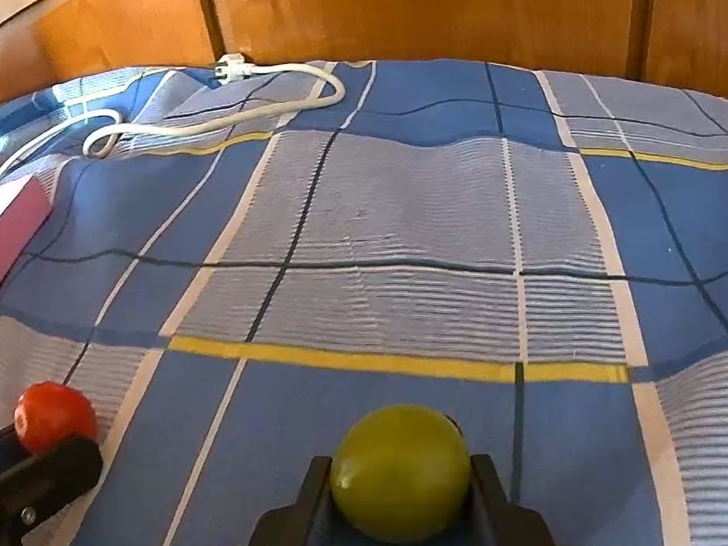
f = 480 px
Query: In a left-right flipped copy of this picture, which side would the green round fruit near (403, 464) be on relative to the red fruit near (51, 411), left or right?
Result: left
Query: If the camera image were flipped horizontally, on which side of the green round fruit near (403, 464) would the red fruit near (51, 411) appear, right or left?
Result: right
